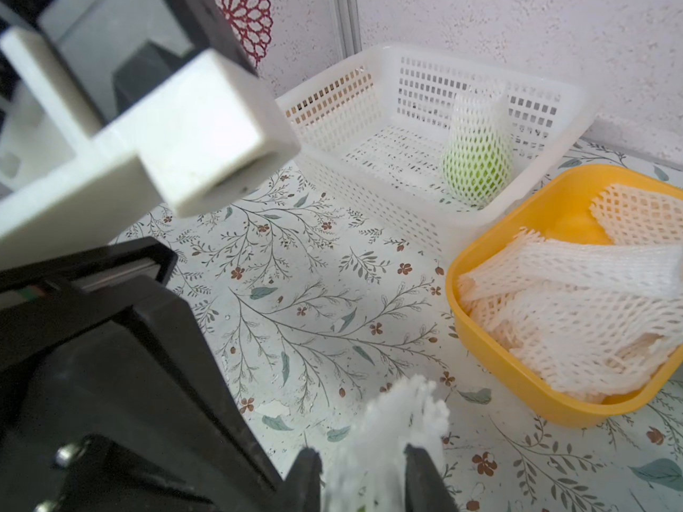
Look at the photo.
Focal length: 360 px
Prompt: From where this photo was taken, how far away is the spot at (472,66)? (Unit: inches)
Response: Roughly 18.8 in.

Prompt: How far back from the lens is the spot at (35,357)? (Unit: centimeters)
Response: Roughly 8.0 cm.

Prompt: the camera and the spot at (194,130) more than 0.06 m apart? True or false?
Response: True.

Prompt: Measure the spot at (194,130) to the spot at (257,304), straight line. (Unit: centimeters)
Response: Roughly 35.4 cm.

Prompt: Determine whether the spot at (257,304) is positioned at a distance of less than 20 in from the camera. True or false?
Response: True.

